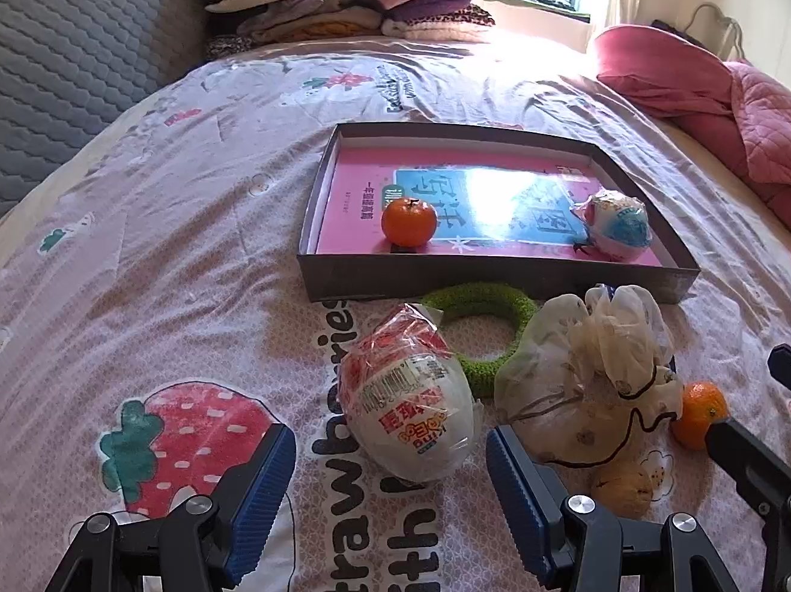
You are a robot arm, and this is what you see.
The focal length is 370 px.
The wrapped egg at <412, 409> has a width of 2.0 inches.
The distance between the lens and the bed at <100, 283> is 9.0 inches.
The wrapped egg at <412, 409> lies at a distance from the bed at <100, 283> of about 10.7 inches.
